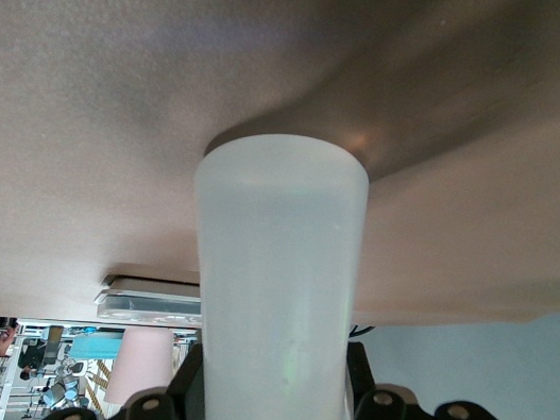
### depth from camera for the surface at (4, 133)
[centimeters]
15.8

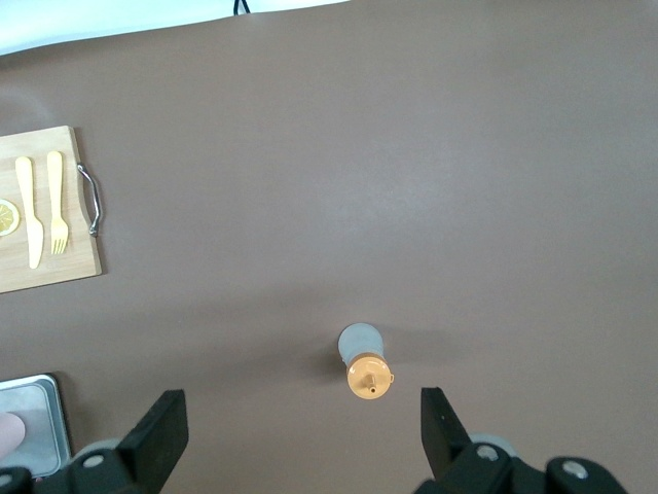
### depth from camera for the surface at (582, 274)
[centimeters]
63.8

